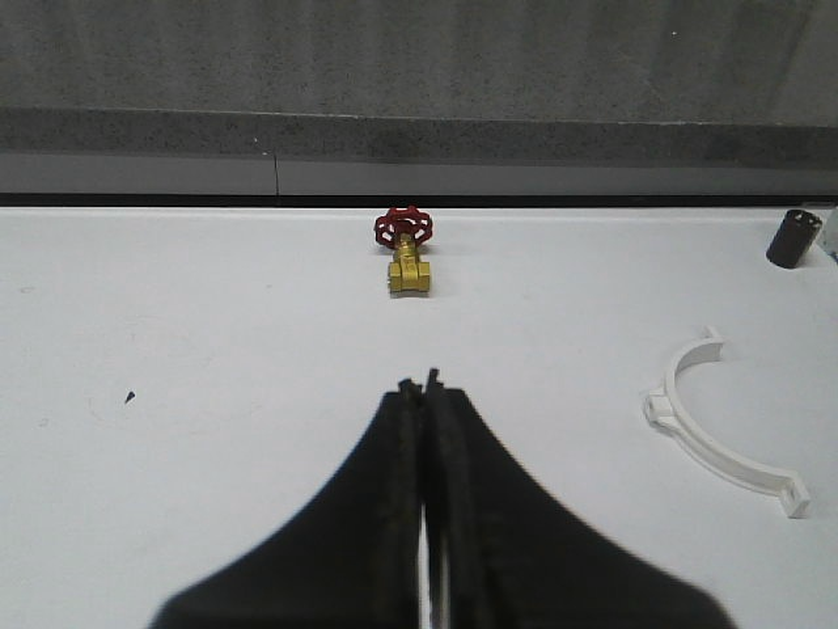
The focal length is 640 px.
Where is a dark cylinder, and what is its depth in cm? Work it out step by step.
Pixel: (795, 235)
Endpoints: (780, 265), (806, 212)
Apparent span = √((806 − 780)² + (265 − 212)²) = 59 px
Real span ≈ 5.1 cm
Distance from the camera = focal length × real span / apparent span = 640 × 5.1 / 59 = 55.3 cm
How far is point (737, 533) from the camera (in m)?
0.383
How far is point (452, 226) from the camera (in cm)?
61.3
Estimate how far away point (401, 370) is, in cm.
46.6
